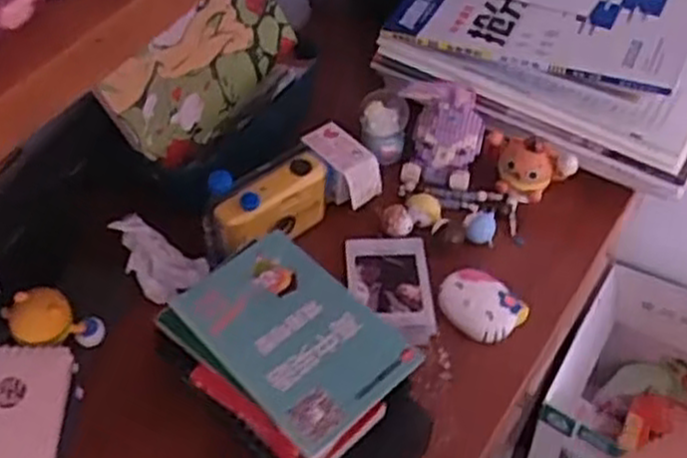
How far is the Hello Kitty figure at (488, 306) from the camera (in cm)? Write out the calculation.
Opposite edges: (446, 277), (511, 334)
Real size ≈ 6.8 cm
Size in the image = √((511 - 446)² + (334 - 277)²) = 86 px
Focal length ≈ 800 px
Distance = focal length × real size / size in the image = 800 × 6.8 / 86 = 63.3 cm
